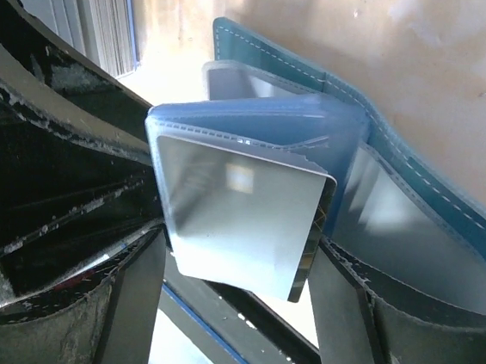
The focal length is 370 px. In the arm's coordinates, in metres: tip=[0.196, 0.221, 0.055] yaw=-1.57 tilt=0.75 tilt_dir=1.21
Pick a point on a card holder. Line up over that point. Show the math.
Card holder: pixel (439, 195)
Spot straight below the gripper: (234, 235)
Error right in the image ≈ 0.059 m
Error up in the image ≈ 0.029 m
Image right, in the arm's axes = (cos(yaw), sin(yaw)) = (cos(-1.57), sin(-1.57)) = (0.001, -1.000)
Image up, in the arm's axes = (-sin(yaw), cos(yaw)) = (1.000, 0.001)
Move = error right · image right + error up · image up = 0.059 · (0.001, -1.000) + 0.029 · (1.000, 0.001) = (0.029, -0.059) m
Target = tip + move = (0.196, 0.221) + (0.029, -0.059) = (0.225, 0.162) m
Length of the move = √(0.029² + (-0.059)²) = 0.066 m
Lined up to begin with (within 0.02 m)? 0.066 ≥ 0.02, so no
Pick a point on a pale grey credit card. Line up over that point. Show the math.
Pale grey credit card: pixel (241, 208)
Spot straight below the gripper: (234, 235)
Error right in the image ≈ 0.012 m
Error up in the image ≈ 0.027 m
Image right, in the arm's axes = (cos(yaw), sin(yaw)) = (cos(-1.57), sin(-1.57)) = (0.001, -1.000)
Image up, in the arm's axes = (-sin(yaw), cos(yaw)) = (1.000, 0.001)
Move = error right · image right + error up · image up = 0.012 · (0.001, -1.000) + 0.027 · (1.000, 0.001) = (0.027, -0.012) m
Target = tip + move = (0.196, 0.221) + (0.027, -0.012) = (0.223, 0.209) m
Length of the move = √(0.027² + (-0.012)²) = 0.030 m
Lined up to begin with (within 0.02 m)? 0.030 ≥ 0.02, so no
